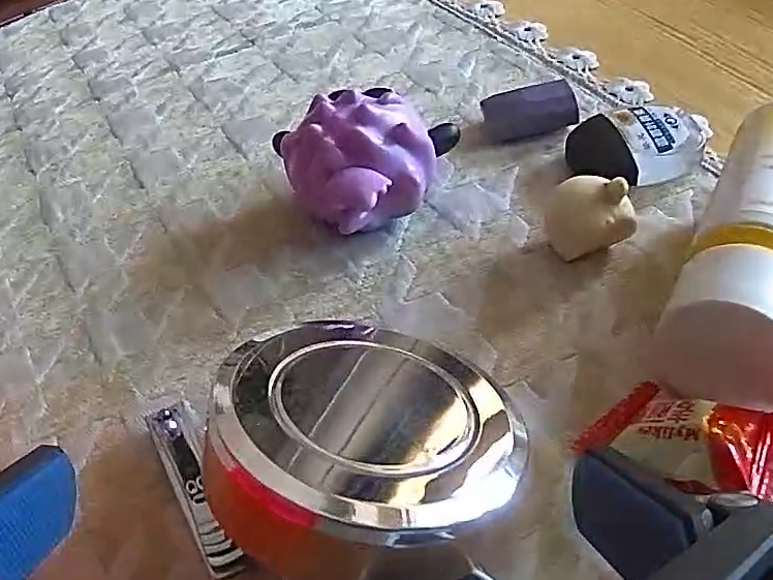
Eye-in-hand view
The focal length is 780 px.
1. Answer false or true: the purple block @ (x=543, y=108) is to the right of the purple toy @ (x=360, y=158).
True.
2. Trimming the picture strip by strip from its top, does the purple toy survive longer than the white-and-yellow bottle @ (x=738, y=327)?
No.
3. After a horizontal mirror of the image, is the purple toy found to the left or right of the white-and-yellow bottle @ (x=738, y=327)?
Right.
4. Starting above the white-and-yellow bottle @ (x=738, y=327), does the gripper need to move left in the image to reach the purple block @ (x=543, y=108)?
Yes.
